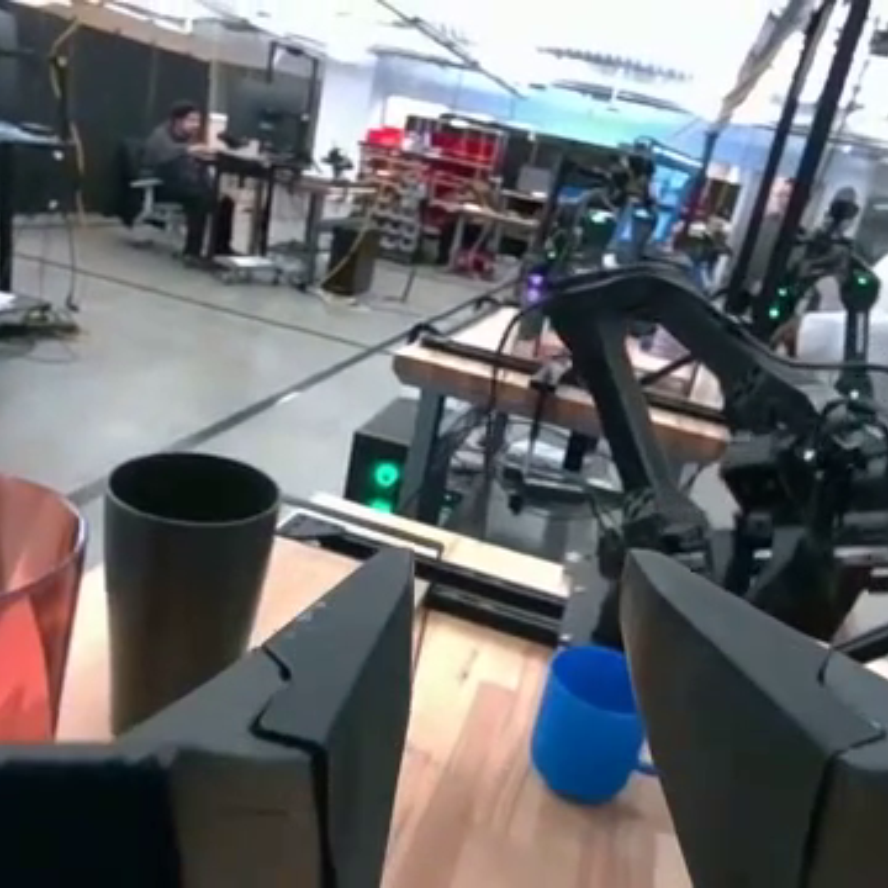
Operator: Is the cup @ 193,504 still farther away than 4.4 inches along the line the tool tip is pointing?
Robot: yes
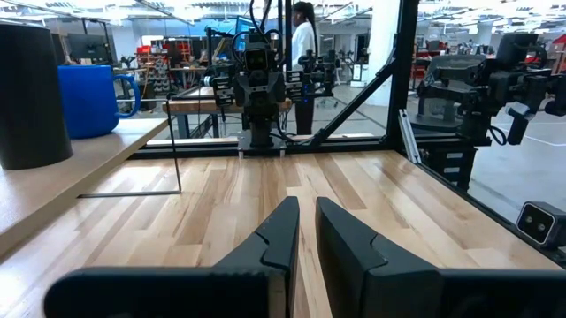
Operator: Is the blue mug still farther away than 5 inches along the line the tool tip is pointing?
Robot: yes
